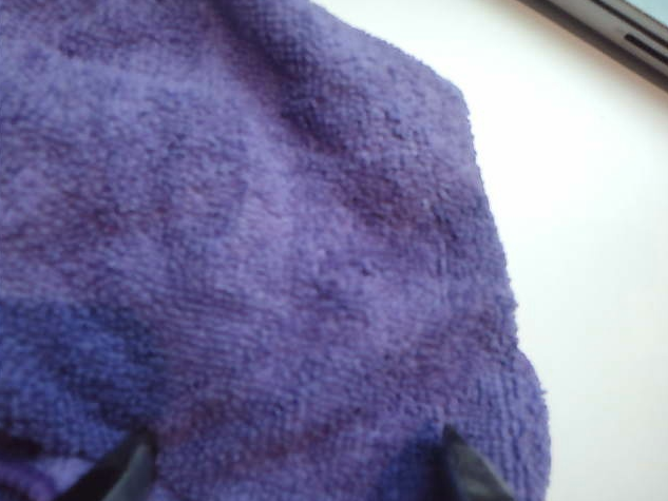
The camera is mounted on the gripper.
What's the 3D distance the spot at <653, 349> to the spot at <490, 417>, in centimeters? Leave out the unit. 8.4
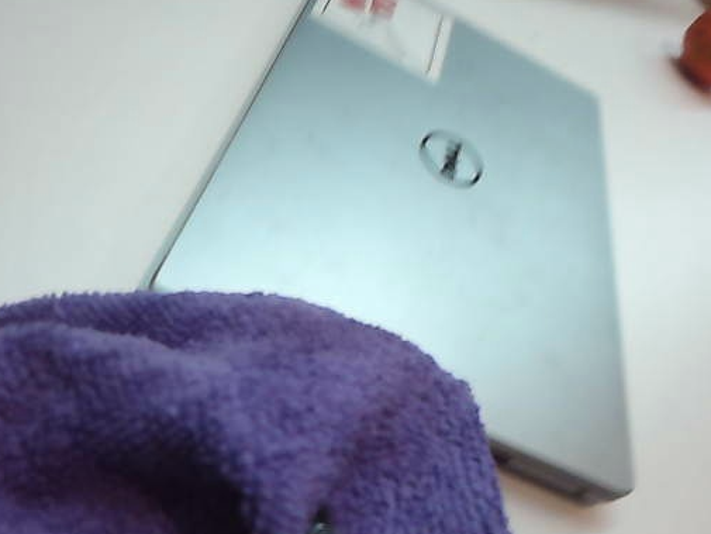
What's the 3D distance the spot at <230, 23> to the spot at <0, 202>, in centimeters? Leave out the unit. 19.0
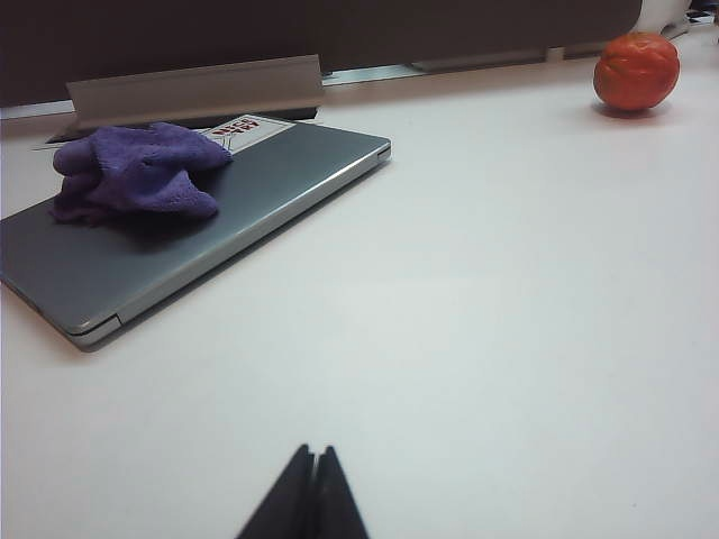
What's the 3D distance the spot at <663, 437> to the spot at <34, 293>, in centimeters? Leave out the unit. 38.4
